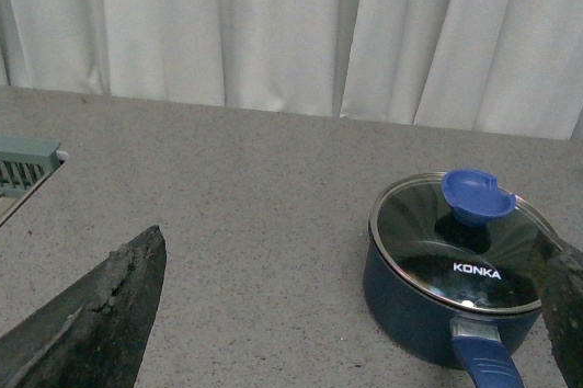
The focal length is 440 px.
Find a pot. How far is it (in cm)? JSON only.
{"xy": [449, 289], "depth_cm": 32.5}
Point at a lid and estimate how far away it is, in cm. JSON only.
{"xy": [473, 267], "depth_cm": 34.4}
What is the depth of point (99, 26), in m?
0.697
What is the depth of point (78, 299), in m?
0.073
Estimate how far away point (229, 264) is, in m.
0.447
